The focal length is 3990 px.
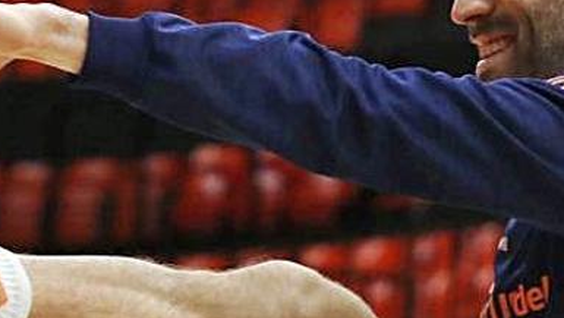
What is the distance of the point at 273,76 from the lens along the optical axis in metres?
4.47

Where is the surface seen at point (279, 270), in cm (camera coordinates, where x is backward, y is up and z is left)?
(-523, -15, 0)

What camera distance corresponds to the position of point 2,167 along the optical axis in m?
16.0

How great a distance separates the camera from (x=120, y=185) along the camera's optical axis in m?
15.8

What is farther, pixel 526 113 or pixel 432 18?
pixel 432 18

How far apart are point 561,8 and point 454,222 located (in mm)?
9803

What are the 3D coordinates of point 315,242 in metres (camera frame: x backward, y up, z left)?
(-15.41, -0.32, -0.13)

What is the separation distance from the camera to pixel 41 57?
4.44m

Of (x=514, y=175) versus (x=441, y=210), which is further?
(x=441, y=210)

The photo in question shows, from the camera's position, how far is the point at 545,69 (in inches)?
202

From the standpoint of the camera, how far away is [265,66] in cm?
447

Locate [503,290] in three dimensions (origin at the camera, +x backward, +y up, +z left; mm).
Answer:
(-5367, -177, -298)

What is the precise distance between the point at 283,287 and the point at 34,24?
34.9 inches

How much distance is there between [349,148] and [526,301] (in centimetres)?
78

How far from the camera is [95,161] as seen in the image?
15.9 m

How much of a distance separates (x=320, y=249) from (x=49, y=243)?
47.5 inches

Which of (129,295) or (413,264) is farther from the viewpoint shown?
(413,264)

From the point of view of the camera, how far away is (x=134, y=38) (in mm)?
4445

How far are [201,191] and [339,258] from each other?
3.35 ft

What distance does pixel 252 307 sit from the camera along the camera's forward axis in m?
5.14

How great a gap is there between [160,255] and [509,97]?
10.9 meters
